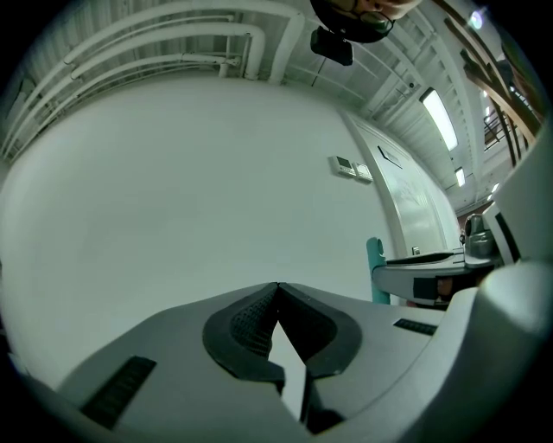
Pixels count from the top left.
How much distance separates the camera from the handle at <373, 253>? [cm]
14.3

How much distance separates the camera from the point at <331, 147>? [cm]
49.8

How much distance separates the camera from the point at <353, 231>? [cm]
36.6

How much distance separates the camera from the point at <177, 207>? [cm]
25.2

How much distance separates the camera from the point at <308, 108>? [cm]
60.2

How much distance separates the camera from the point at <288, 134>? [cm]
44.4

